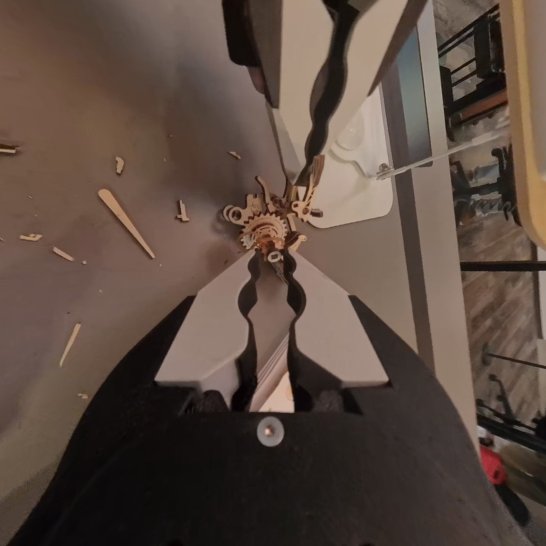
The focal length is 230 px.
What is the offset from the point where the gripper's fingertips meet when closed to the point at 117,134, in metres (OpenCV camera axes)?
(-0.108, -0.080, 0.005)

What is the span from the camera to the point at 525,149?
0.135 meters

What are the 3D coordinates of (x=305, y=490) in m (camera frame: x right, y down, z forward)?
(0.006, 0.039, 0.041)

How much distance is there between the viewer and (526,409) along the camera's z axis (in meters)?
3.165

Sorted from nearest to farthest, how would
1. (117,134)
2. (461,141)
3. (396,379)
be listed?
(396,379)
(117,134)
(461,141)

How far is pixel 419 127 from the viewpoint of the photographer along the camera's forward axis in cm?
36.5

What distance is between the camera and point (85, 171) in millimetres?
149

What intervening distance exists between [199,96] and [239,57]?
0.084m

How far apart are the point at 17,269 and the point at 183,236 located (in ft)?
0.311

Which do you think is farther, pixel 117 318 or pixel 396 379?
pixel 117 318

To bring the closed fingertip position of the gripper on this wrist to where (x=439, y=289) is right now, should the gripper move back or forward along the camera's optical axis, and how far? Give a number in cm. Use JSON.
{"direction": "forward", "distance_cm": 25.1}

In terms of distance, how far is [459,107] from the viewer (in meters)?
1.416

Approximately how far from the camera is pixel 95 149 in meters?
0.152

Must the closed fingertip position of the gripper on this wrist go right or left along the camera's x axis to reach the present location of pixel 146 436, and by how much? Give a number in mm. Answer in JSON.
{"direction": "left", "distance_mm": 27}

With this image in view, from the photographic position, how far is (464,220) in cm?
205.0

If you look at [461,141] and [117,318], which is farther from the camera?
[461,141]

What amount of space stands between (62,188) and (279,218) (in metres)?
0.138

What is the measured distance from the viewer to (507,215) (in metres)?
1.388

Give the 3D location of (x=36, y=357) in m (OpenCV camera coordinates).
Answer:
(-0.141, 0.050, 0.137)

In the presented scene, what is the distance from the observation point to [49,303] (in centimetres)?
14.0

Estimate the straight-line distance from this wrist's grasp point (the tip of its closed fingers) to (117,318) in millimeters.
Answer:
117

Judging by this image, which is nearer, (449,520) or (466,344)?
(449,520)

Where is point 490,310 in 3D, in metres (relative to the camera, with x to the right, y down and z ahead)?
(2.310, 0.400, 2.434)

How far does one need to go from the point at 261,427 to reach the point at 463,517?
3.8cm

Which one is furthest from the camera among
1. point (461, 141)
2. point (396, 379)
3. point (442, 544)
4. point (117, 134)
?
point (461, 141)

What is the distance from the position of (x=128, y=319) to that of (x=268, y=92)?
0.165m

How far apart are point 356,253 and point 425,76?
13.42 inches
